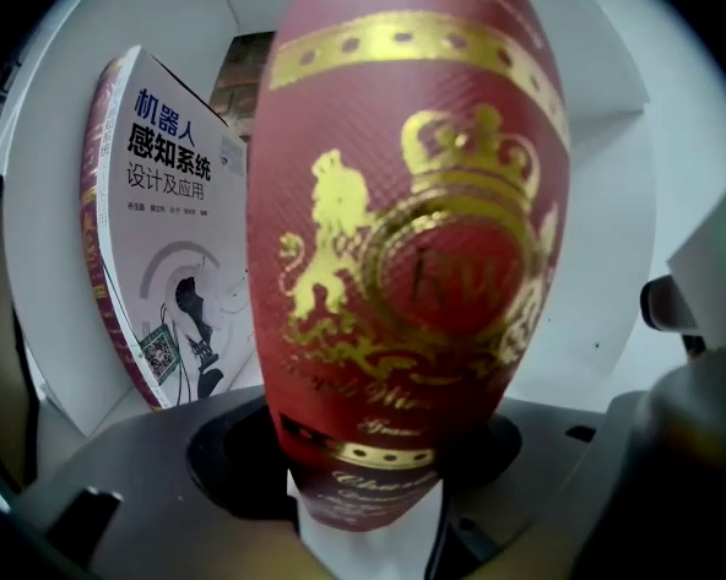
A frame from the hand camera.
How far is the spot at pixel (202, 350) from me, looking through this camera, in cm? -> Depth: 12.1 centimeters.
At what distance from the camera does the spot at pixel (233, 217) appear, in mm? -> Estimated at 181 millimeters.
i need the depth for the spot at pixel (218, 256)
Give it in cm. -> Somewhere near 15.5 centimeters.
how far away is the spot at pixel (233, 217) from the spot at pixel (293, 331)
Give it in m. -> Best guess: 0.207 meters.
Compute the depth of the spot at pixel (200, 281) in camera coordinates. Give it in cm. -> The depth is 12.7 centimeters.
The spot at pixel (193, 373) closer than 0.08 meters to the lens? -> no
